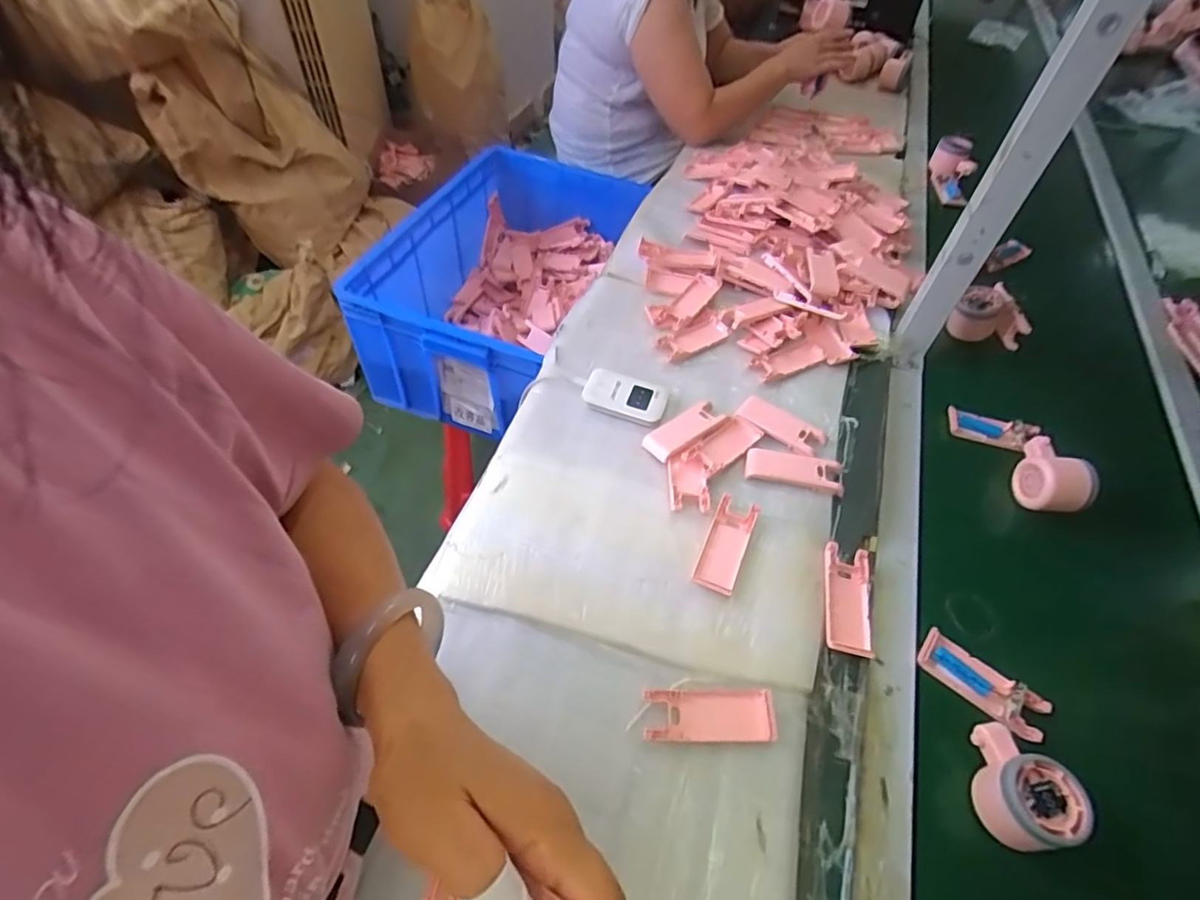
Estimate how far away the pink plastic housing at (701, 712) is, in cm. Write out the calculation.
Edge pixels: (645, 729), (776, 728)
Actual span ≈ 10.6 cm
Span in pixels = √((776 - 645)² + (729 - 728)²) = 131 px
Focal length ≈ 590 px
Distance = focal length · actual span / span in pixels = 590 · 10.6 / 131 = 47.7 cm
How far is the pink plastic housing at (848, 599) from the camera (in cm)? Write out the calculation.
Edge pixels: (834, 542), (839, 651)
Actual span ≈ 10.2 cm
Span in pixels = √((839 - 834)² + (651 - 542)²) = 109 px
Distance = focal length · actual span / span in pixels = 590 · 10.2 / 109 = 55.2 cm
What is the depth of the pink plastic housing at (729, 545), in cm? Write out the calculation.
Edge pixels: (729, 493), (699, 584)
Actual span ≈ 9.1 cm
Span in pixels = √((729 - 699)² + (584 - 493)²) = 96 px
Distance = focal length · actual span / span in pixels = 590 · 9.1 / 96 = 55.9 cm
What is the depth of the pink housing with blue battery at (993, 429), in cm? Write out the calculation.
Edge pixels: (946, 413), (1040, 434)
Actual span ≈ 11.3 cm
Span in pixels = √((1040 - 946)² + (434 - 413)²) = 96 px
Distance = focal length · actual span / span in pixels = 590 · 11.3 / 96 = 69.4 cm
